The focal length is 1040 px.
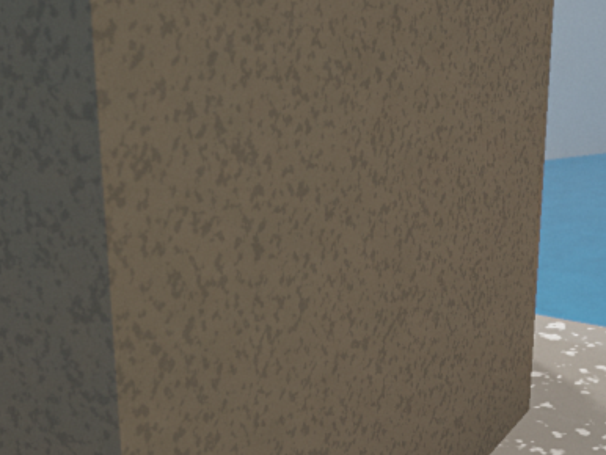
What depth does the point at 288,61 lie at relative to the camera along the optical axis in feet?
0.915

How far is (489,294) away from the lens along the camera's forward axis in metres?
0.443

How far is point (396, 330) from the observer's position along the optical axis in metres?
0.365

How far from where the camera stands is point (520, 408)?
0.504 m

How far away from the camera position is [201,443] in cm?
26.6

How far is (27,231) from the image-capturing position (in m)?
0.235

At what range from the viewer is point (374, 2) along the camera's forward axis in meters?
0.317

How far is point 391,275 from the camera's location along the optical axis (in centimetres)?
35.5

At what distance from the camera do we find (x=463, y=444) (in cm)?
44.2
